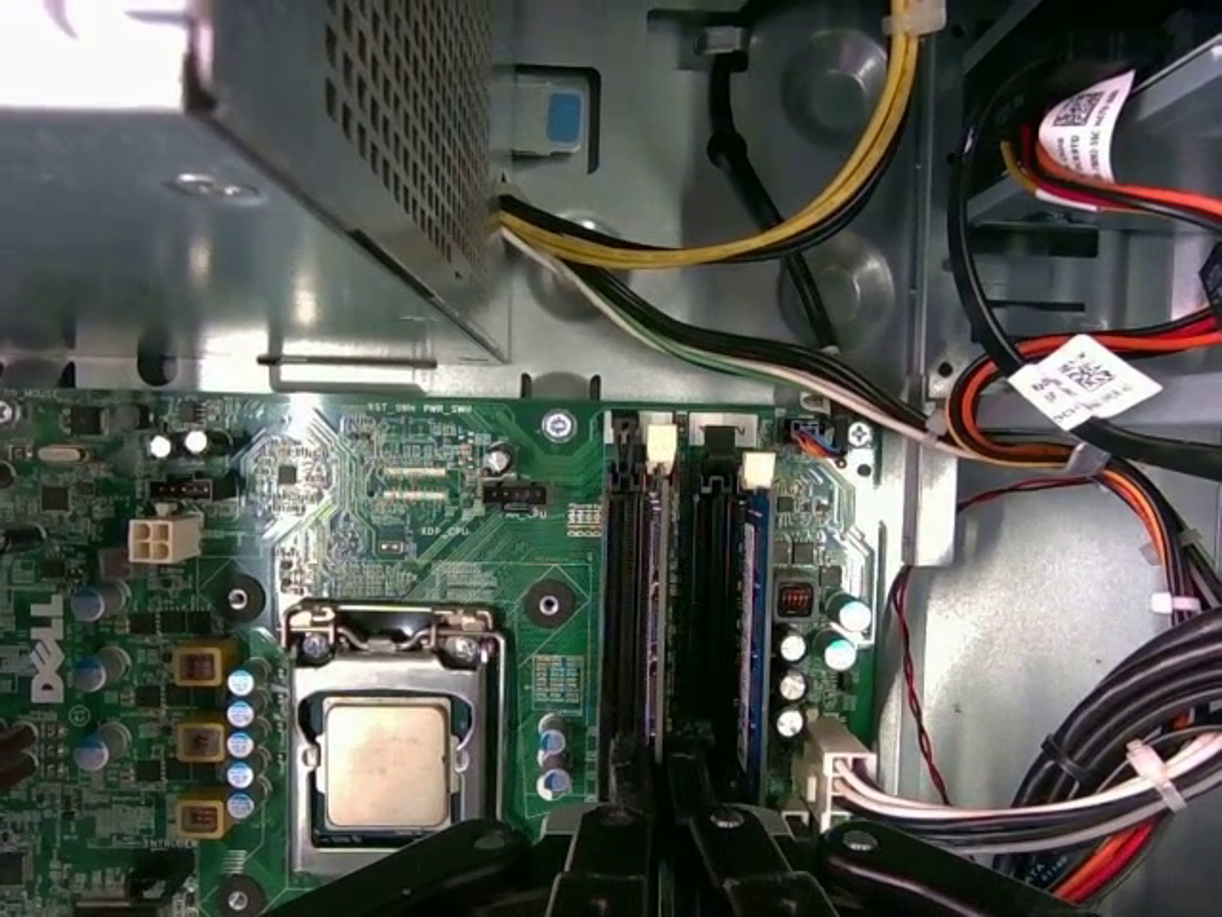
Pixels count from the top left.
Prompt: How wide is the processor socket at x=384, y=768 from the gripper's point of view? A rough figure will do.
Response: about 3cm

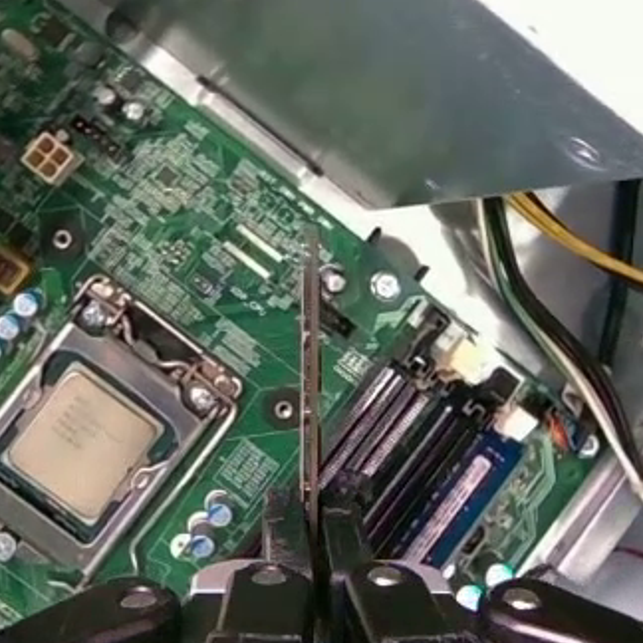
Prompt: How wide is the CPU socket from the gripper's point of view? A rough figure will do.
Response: about 5cm

